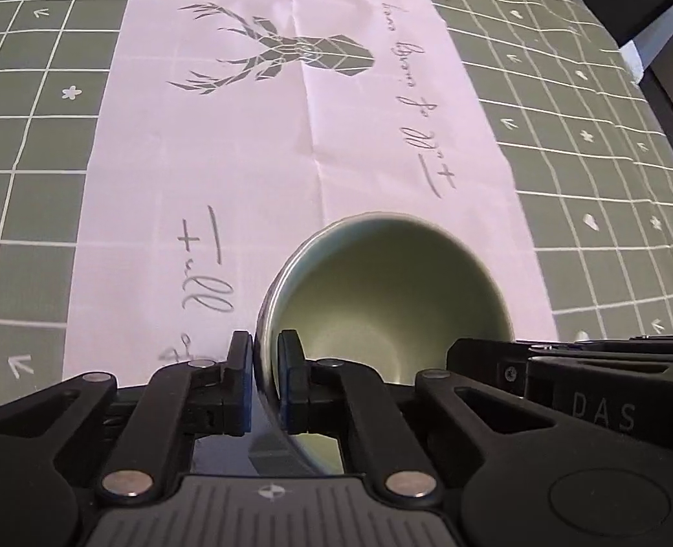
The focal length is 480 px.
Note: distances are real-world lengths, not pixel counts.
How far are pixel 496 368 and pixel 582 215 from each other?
0.259 metres

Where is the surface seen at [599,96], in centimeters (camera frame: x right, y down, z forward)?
(30.0, -18.5, 45.3)

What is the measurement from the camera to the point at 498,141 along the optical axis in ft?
1.200

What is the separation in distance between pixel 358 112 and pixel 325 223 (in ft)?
0.331

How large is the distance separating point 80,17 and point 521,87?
0.400 metres

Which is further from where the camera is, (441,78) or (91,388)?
(441,78)

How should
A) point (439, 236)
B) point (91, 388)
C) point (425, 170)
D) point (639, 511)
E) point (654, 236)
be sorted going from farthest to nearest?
point (654, 236) > point (425, 170) > point (439, 236) > point (91, 388) > point (639, 511)

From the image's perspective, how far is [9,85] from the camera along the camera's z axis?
26.5 centimetres

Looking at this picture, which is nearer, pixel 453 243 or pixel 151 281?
pixel 453 243

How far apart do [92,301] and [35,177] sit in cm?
9.2

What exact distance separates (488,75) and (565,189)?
0.129 metres

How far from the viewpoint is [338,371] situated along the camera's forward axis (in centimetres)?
10.9

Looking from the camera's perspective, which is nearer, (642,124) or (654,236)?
(654,236)

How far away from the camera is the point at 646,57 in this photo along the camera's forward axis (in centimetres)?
125.3

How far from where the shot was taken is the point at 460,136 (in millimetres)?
354

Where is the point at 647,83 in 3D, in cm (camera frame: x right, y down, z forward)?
(175.6, -96.9, 209.3)

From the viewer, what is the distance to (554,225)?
0.344 meters

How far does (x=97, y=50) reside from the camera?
0.981 ft

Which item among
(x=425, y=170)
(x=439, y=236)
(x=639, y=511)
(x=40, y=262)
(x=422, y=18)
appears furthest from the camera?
(x=422, y=18)

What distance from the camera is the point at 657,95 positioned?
2.075 metres

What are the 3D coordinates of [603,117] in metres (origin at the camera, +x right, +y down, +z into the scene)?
(0.289, -0.155, 0.436)

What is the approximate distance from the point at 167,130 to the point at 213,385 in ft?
0.745

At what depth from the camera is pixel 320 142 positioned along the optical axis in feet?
1.029
